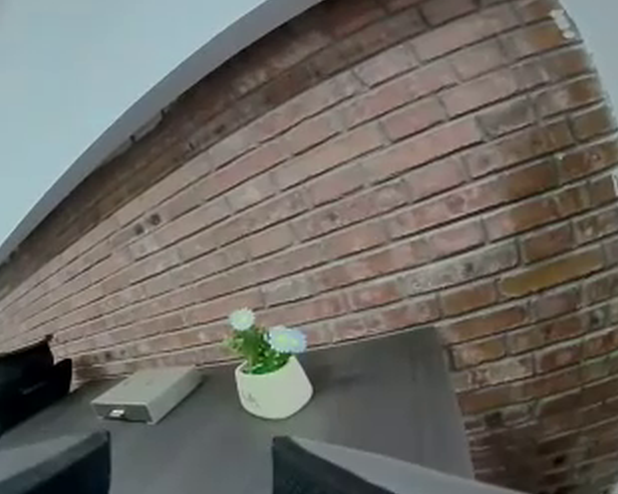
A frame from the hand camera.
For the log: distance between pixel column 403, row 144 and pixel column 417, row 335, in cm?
Around 35.9 centimetres.

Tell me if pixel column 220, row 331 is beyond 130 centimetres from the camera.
No.

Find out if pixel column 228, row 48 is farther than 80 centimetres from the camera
No.

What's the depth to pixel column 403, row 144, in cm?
Roughly 60.7 centimetres.

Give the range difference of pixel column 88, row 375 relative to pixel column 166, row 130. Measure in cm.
Looks like 21.5 centimetres.

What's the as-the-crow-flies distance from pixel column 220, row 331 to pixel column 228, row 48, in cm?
My estimate is 66.0 centimetres.

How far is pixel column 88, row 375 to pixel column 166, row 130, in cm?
~100.0 centimetres

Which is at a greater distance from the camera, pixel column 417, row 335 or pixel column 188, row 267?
The more distant is pixel column 188, row 267.

